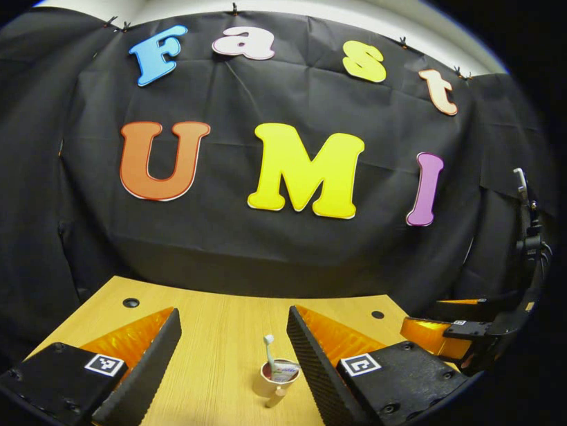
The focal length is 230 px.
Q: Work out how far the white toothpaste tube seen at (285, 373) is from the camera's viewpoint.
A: ~32.3 centimetres
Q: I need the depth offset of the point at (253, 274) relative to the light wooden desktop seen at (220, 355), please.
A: ~29.5 centimetres
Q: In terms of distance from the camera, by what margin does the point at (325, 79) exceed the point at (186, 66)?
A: ~10.8 centimetres
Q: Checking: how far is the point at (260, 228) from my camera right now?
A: ~68.7 centimetres
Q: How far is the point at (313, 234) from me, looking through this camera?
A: ~72.1 centimetres
